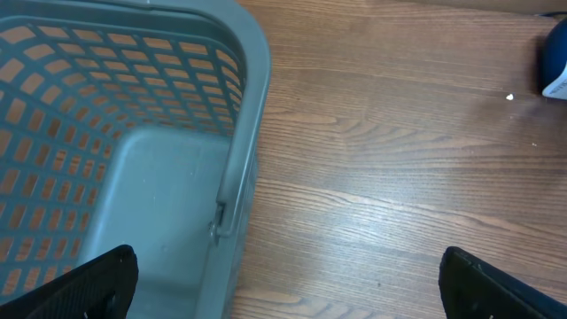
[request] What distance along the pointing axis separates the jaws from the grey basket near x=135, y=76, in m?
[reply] 0.254 m
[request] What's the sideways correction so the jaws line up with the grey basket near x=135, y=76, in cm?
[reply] 16.6 cm to the left
